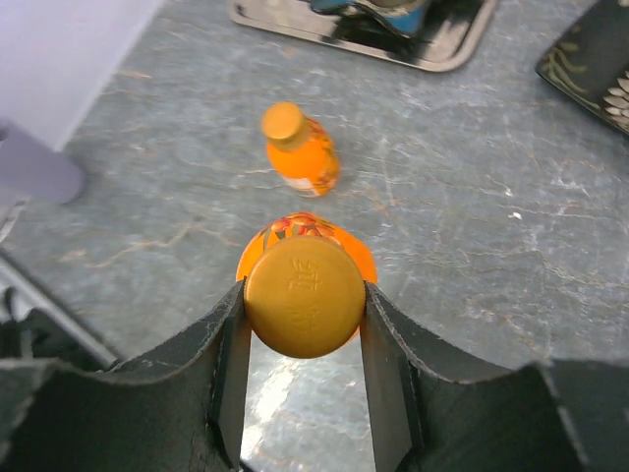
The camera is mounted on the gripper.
the spot at pixel <495, 204> further from lens than the spot at pixel <168, 254>
True or false? False
Is the spot at pixel <425, 197> in front of the spot at pixel <362, 34>, as seen from the camera? True or false? True
Tell me if the spot at pixel <60, 219> is nearer to the camera than 27 centimeters. True or false? False
